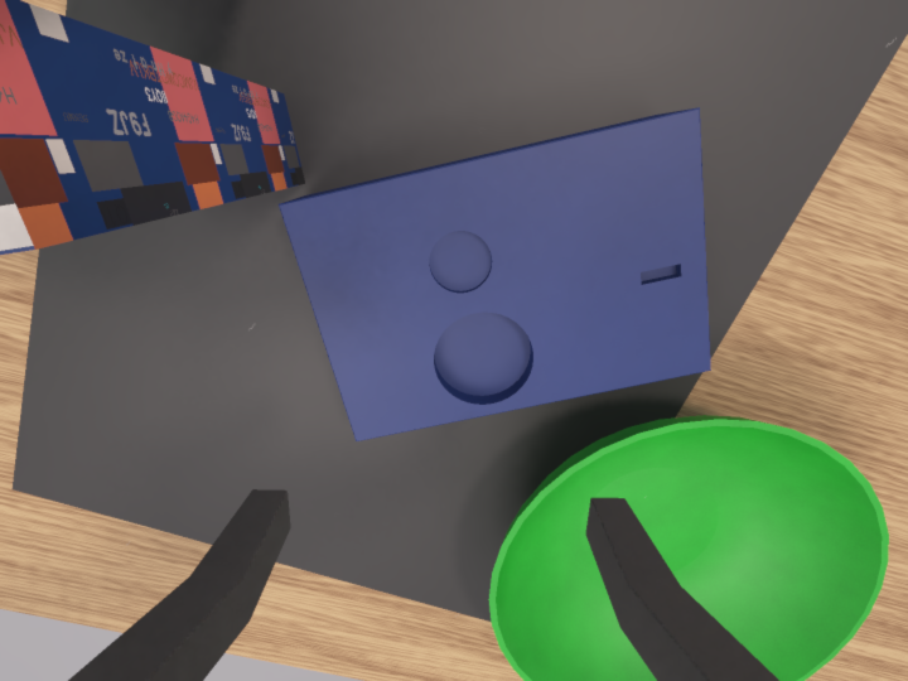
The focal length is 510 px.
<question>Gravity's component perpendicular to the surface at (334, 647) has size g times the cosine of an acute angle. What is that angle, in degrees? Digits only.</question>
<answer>0</answer>
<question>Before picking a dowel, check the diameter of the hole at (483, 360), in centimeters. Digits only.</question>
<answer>3.9</answer>
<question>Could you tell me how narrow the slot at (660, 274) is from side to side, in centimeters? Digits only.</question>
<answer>0.5</answer>
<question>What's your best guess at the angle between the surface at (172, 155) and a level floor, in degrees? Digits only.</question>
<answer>90</answer>
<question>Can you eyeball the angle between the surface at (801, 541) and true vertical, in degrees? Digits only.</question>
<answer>43</answer>
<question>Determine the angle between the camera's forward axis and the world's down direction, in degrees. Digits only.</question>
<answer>20</answer>
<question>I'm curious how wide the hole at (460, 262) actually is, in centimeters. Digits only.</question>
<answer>2.3</answer>
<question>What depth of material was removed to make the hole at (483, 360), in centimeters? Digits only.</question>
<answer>0.8</answer>
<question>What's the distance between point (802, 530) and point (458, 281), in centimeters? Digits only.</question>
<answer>21.8</answer>
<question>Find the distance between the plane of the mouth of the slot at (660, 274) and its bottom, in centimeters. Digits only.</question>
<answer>0.4</answer>
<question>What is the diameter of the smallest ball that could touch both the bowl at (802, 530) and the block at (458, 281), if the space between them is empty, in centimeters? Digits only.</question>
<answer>1.7</answer>
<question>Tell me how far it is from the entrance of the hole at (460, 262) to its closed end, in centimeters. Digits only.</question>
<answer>0.3</answer>
